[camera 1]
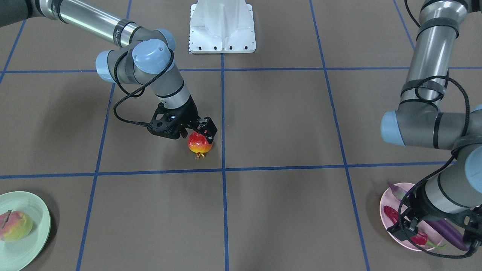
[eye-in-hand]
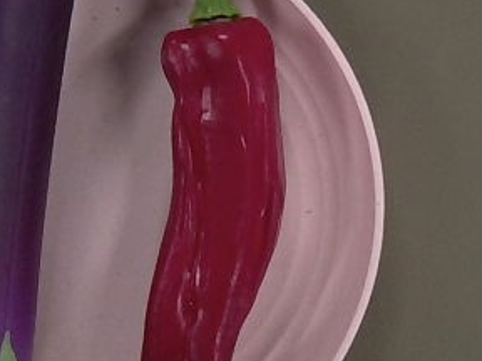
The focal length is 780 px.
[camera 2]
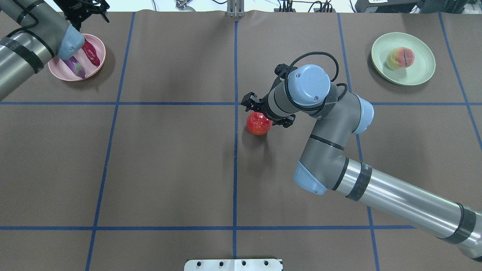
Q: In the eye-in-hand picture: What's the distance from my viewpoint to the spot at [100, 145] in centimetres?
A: 28.4
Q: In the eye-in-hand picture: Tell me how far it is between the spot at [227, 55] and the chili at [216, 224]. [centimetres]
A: 5.3
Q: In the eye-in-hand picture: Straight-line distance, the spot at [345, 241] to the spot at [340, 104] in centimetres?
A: 4.7
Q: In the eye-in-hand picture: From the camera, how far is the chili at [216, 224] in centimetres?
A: 24.7
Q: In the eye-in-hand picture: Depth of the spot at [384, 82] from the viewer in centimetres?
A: 28.2
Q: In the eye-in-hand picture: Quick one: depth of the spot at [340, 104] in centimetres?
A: 26.1
